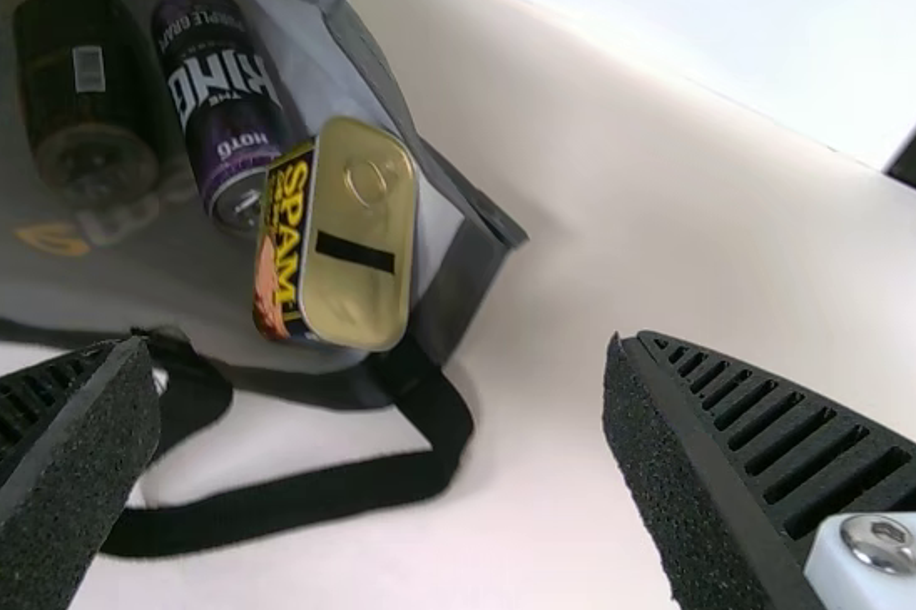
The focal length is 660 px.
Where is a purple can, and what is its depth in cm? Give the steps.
Location: (221, 104)
Endpoints: (181, 119), (276, 91)
Size in pixels = sqrt((276 - 181)^2 + (119 - 91)^2) = 99 px
Real size: about 5.1 cm
Depth = focal length * real size / size in pixels = 660 * 5.1 / 99 = 34.0 cm
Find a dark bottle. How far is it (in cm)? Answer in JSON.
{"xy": [87, 81], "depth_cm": 34.8}
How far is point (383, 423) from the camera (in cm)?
30.4
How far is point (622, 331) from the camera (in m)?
0.31
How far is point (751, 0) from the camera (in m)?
0.31
